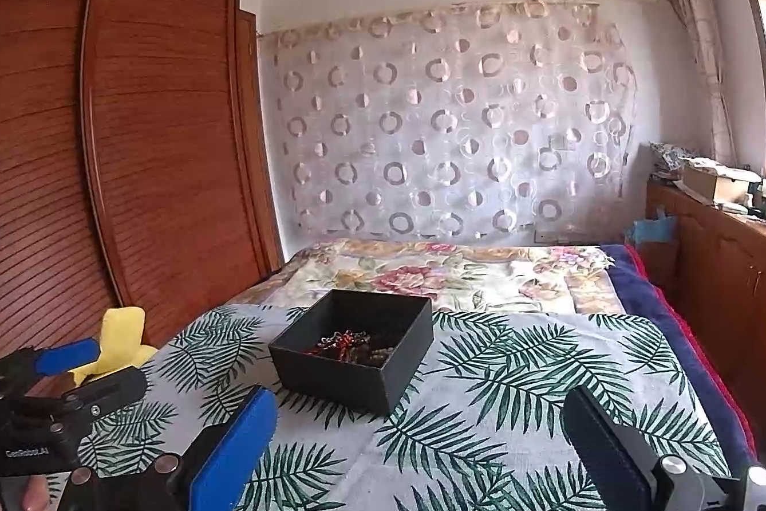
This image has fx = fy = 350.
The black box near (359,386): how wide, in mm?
About 149 mm.
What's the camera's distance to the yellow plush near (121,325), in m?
About 0.535 m from the camera.
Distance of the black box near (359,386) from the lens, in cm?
Looks like 29.7 cm.
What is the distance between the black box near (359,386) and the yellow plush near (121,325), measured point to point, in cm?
61.6 cm
